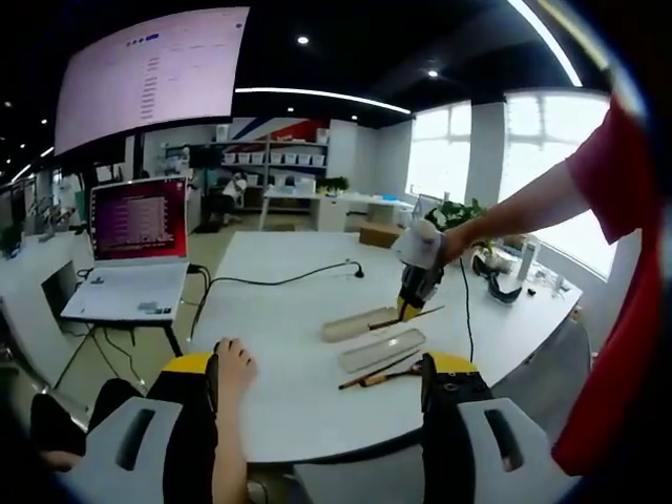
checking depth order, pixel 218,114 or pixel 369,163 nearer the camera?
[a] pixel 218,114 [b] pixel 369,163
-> a
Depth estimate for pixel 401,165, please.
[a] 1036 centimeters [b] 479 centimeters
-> b
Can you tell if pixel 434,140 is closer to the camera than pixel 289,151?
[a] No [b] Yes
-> b
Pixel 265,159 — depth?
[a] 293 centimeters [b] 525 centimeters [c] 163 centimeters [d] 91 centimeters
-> b
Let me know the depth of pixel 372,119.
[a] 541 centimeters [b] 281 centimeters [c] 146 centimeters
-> a
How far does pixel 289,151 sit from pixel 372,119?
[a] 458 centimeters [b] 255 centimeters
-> b
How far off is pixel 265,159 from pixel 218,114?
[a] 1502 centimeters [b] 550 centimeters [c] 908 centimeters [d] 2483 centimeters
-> b
